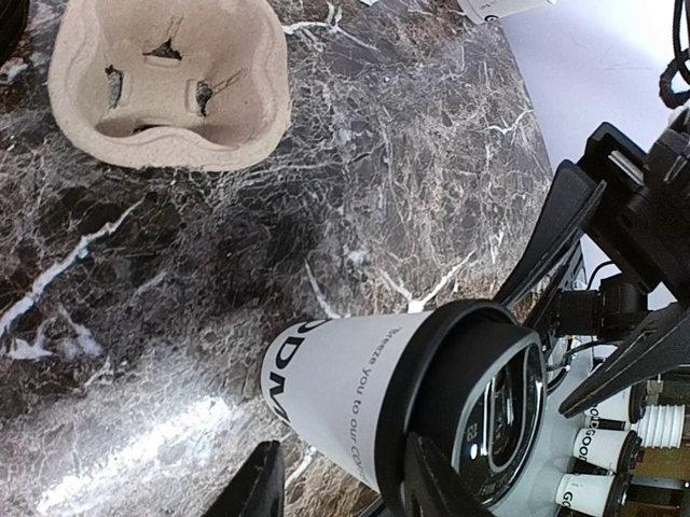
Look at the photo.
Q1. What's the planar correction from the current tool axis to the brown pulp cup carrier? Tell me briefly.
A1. About 3.6 inches to the left and 4.1 inches up.

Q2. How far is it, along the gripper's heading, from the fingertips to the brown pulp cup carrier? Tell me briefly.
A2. Roughly 4.7 inches ahead of the tips.

